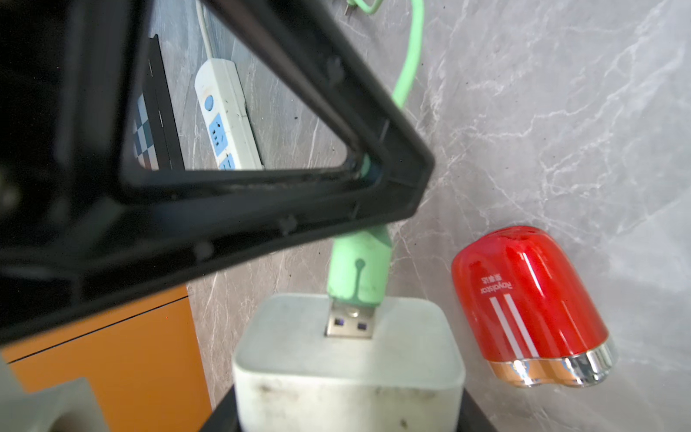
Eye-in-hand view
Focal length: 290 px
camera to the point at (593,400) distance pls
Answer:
146 mm
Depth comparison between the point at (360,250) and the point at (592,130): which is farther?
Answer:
the point at (592,130)
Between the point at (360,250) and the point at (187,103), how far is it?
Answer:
451 mm
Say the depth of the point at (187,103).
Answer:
424 mm
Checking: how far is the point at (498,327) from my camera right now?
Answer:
139 mm
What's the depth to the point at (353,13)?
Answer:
204 mm
